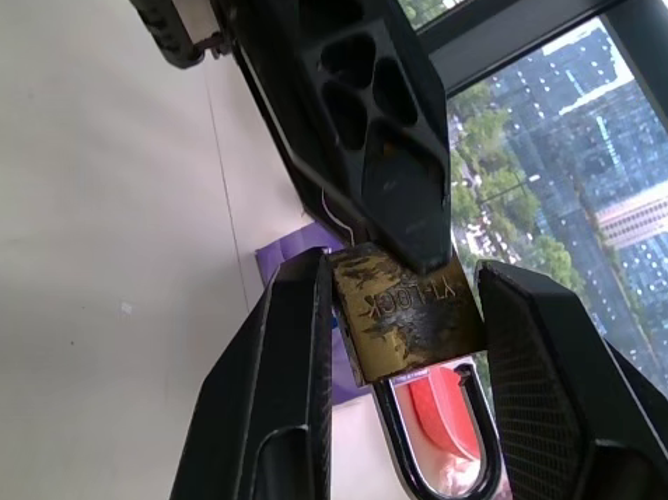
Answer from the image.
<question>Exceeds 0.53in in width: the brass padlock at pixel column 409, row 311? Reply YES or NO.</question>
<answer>YES.</answer>
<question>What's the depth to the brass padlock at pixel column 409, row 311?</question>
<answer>9.6cm.</answer>
